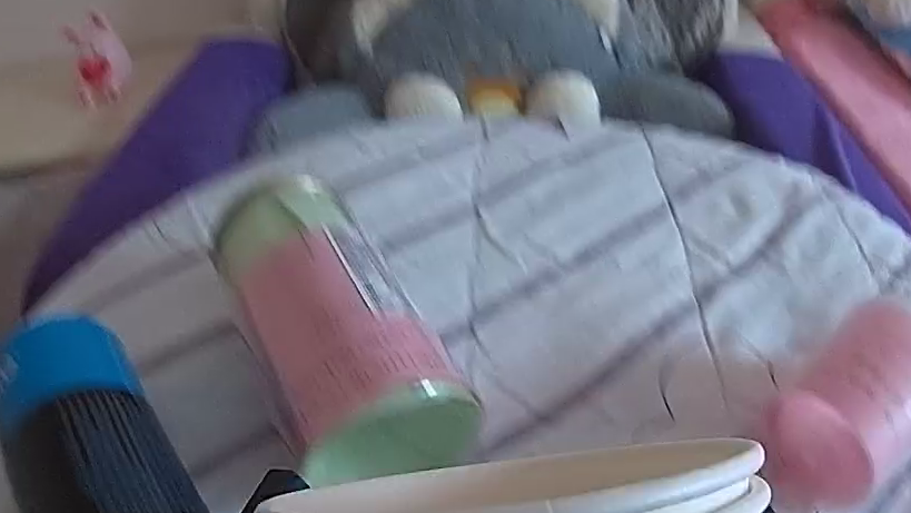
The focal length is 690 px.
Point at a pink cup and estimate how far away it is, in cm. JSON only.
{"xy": [885, 380], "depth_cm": 21.9}
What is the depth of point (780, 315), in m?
0.32
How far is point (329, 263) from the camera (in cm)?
24.5
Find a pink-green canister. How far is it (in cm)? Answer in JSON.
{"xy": [373, 395], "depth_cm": 20.6}
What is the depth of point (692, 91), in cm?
84.9
